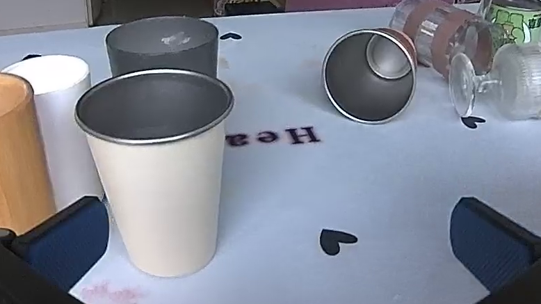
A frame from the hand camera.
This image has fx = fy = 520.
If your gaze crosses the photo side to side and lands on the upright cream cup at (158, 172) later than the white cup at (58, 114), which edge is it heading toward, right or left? right
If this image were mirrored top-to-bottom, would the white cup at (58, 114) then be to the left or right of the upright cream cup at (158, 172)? left
